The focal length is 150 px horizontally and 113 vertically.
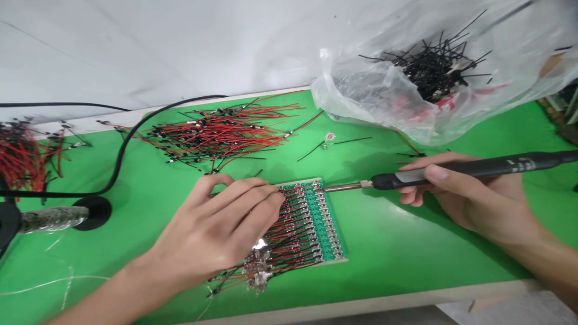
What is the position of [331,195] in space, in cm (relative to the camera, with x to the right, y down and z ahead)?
(5.6, 5.7, 19.4)

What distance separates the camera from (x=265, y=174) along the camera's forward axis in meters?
0.202

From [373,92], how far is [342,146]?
0.283 feet

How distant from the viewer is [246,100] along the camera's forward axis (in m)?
0.224

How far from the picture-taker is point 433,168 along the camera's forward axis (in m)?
0.128

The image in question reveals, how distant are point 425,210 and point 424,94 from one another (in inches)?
7.92

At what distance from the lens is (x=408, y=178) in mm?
142

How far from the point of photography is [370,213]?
186 mm

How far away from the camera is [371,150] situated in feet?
0.675

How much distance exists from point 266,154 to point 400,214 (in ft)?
0.657

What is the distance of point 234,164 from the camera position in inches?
8.15

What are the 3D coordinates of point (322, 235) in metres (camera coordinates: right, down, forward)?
(0.039, 0.114, 0.174)

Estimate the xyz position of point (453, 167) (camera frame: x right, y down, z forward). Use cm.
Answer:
(15.0, 0.6, 13.5)

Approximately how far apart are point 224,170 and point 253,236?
0.427 feet

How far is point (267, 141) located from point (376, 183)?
0.491 feet

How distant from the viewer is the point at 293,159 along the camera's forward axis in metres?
0.206

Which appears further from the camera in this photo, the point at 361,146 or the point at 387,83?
the point at 361,146

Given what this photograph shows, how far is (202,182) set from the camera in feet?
0.408

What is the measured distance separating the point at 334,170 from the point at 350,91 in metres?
0.127
